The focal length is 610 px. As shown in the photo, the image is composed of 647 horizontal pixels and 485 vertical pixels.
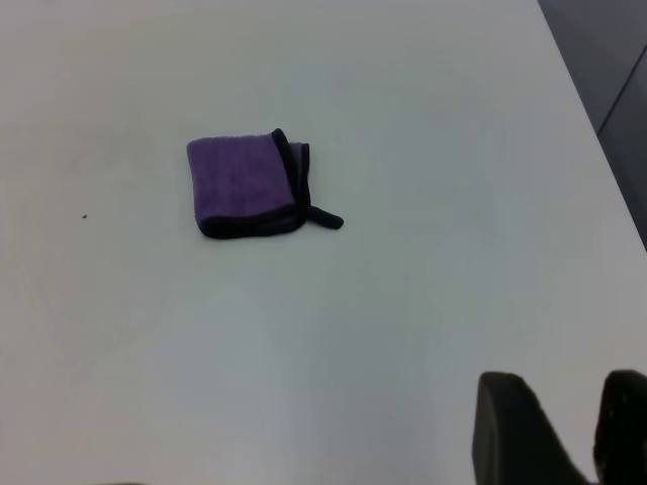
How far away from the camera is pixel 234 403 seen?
487 mm

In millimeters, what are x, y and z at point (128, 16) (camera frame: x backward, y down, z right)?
(-746, -278, -227)

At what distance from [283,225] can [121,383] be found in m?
0.196

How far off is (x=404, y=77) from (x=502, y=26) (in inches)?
6.17

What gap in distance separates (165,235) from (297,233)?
123 mm

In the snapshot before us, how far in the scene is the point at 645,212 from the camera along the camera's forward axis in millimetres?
1028

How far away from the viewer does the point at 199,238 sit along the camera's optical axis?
1.878 feet

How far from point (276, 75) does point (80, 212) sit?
26.6 cm

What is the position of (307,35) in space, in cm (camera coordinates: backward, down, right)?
(-73.7, -25.3, -1.2)

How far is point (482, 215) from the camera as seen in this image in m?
0.597

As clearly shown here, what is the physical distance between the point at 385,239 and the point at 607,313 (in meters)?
0.202

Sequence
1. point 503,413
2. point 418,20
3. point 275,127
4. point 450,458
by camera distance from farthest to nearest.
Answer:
1. point 418,20
2. point 275,127
3. point 450,458
4. point 503,413

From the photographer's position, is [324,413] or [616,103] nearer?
[324,413]

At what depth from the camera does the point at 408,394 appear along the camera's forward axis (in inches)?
19.49

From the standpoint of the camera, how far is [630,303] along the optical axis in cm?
54.8

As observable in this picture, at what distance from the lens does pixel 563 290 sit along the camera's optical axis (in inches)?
21.77

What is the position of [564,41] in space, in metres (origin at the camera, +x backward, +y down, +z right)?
(-1.068, -0.355, 0.424)

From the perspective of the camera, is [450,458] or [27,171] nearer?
[450,458]

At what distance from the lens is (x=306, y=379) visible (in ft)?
1.640

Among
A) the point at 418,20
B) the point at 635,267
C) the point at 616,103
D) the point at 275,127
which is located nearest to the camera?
the point at 635,267

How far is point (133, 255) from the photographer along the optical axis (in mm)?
561

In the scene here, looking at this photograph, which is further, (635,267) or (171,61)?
(171,61)

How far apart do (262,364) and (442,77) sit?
15.69 inches
